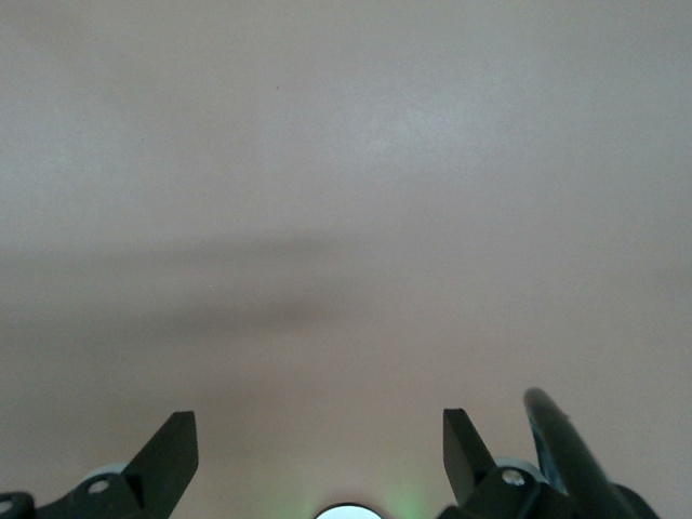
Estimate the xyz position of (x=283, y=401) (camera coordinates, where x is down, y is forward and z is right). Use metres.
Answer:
(0.226, 0.673, -0.104)

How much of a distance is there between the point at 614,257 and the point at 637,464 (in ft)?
1.188

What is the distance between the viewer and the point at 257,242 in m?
0.623

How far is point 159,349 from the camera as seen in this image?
0.656 metres

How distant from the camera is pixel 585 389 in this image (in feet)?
2.193

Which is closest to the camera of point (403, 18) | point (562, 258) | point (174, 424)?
point (174, 424)

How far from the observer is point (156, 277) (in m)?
0.634

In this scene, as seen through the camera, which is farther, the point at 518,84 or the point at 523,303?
the point at 523,303

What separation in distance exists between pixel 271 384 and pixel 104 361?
0.269 metres

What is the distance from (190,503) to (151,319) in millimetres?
332

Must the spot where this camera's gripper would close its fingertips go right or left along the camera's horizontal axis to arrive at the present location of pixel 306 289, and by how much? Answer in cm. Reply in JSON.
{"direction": "left", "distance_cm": 5.3}

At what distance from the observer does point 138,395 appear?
671 mm

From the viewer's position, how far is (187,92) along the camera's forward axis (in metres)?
0.582

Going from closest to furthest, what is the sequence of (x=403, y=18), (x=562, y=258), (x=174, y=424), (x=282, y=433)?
(x=174, y=424) → (x=403, y=18) → (x=562, y=258) → (x=282, y=433)

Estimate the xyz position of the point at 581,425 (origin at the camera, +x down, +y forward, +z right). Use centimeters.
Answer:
(27.0, 68.1, 38.2)

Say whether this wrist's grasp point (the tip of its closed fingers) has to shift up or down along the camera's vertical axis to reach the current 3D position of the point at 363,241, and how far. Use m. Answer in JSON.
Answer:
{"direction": "up", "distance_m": 0.089}

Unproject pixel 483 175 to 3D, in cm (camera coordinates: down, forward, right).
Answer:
(-12.4, 60.3, 19.5)

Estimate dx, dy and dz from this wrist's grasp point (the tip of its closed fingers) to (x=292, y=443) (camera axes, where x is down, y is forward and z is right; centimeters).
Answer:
(24.2, 52.4, -8.2)

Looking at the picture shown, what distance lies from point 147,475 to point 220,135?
21.64 inches

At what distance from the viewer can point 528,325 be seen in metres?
0.647

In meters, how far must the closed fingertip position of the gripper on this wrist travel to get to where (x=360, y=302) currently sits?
0.477

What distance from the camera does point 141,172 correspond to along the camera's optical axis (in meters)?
0.603

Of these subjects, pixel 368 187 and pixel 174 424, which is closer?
pixel 174 424

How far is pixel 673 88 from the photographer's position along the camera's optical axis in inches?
22.78

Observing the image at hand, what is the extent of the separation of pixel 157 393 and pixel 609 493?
70.2 centimetres

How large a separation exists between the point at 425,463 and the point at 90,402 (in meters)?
0.559

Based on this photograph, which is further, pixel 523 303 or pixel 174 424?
pixel 523 303
